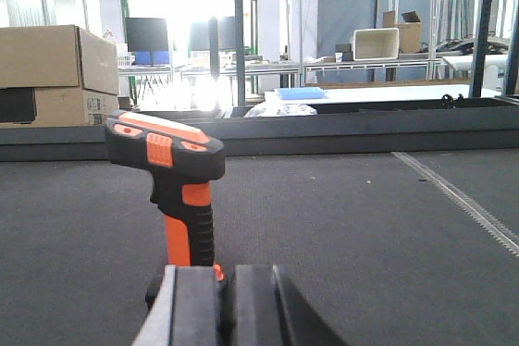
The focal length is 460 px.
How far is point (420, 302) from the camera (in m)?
0.424
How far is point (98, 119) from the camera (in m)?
1.065
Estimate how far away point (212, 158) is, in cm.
36.6
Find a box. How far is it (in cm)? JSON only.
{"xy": [39, 77], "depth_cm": 100.8}
